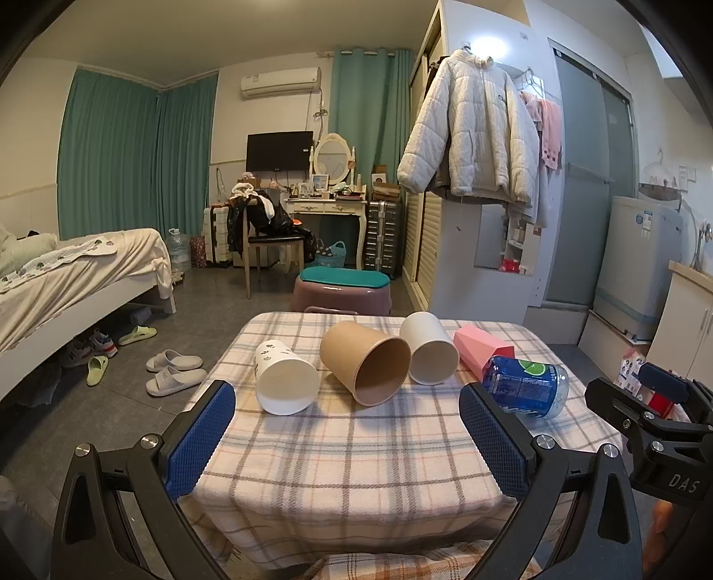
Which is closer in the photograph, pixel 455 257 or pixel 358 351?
pixel 358 351

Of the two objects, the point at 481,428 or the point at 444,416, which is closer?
the point at 481,428

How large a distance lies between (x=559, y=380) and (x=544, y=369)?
2.5 centimetres

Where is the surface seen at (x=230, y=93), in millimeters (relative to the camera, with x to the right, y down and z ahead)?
(-1351, -2481, 2278)

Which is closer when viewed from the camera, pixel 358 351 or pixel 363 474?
pixel 363 474

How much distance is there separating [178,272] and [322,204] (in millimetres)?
1529

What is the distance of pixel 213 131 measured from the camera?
8.169 ft

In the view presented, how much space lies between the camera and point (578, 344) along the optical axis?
4.609 ft

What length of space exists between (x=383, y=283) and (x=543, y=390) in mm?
678

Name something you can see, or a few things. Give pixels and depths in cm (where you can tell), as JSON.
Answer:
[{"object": "small white printed cup", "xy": [285, 377], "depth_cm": 28.4}, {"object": "pink faceted cup", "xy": [481, 353], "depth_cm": 34.1}, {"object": "hanging white jacket", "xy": [473, 134], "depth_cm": 89.4}, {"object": "lime label", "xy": [528, 386], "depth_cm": 25.6}, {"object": "plaid-covered table", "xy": [357, 455], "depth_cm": 24.4}, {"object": "bed", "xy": [76, 286]}]

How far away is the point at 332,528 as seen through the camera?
186 millimetres

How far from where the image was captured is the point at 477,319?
138.8cm

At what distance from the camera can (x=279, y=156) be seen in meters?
2.52

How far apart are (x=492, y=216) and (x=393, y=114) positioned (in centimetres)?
175.3

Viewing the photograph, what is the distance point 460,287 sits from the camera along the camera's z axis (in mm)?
1335

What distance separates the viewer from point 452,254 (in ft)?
4.19

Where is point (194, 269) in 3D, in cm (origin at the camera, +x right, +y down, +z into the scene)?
(-162.8, -38.4, 261.2)

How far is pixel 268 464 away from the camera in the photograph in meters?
0.22
